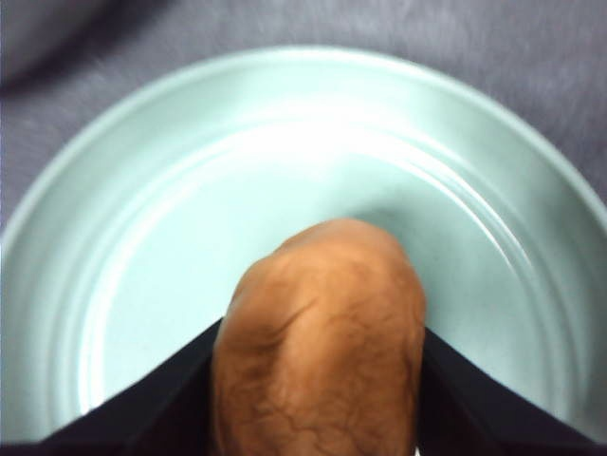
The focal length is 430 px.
range to the spot at pixel (543, 297): 13.0 centimetres
the spot at pixel (264, 399) to the spot at pixel (543, 297) dist: 9.4 centimetres
closer: the spot at pixel (209, 15) or the spot at pixel (114, 142): The spot at pixel (114, 142)
distance from camera to the spot at pixel (264, 399): 7.8 centimetres
